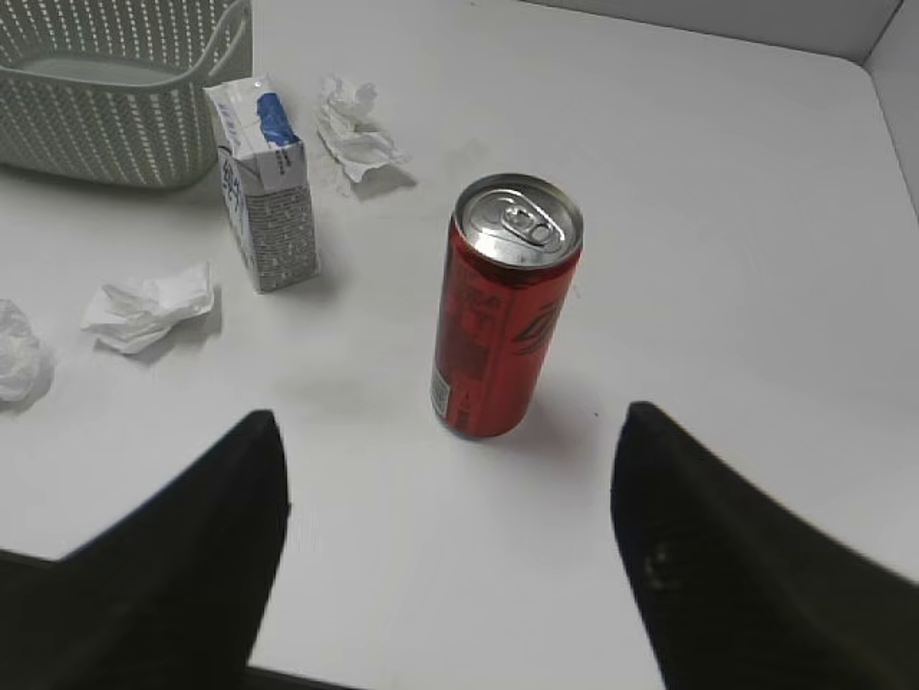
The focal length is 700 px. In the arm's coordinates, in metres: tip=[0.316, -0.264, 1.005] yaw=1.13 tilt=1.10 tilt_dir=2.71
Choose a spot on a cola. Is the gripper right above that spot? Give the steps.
Cola: at (504, 314)
Spot straight below the gripper: below the image
Offset right in the image ≈ 0.021 m
Offset up in the image ≈ 0.122 m
Image right, in the arm's axes = (cos(yaw), sin(yaw)) = (cos(1.13), sin(1.13)) = (0.427, 0.904)
Image up, in the arm's axes = (-sin(yaw), cos(yaw)) = (-0.904, 0.427)
Move = offset right · image right + offset up · image up = 0.021 · (0.427, 0.904) + 0.122 · (-0.904, 0.427) = (-0.101, 0.071) m
New position = tip + move = (0.316, -0.264) + (-0.101, 0.071) = (0.215, -0.193) m
Length of the move = √((-0.101)² + 0.071²) = 0.123 m
Lined up (within 0.02 m)? 0.123 ≥ 0.02, so no
